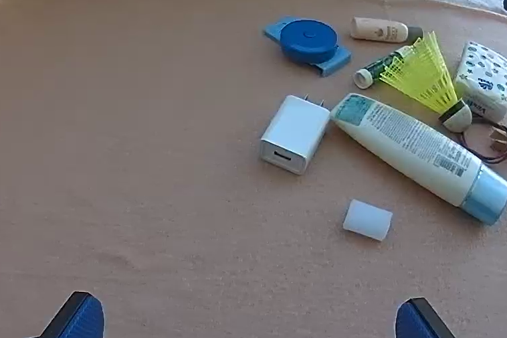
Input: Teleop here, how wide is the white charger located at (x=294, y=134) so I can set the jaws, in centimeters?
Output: 3.6 cm
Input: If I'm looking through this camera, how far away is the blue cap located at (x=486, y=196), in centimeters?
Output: 24.7 cm
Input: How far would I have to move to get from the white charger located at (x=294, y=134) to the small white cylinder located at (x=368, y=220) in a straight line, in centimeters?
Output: 7.5 cm
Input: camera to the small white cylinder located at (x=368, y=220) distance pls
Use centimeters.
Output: 25.3 cm
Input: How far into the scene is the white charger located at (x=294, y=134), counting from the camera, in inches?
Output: 10.7 in
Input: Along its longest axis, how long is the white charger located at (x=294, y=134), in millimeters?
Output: 52 mm
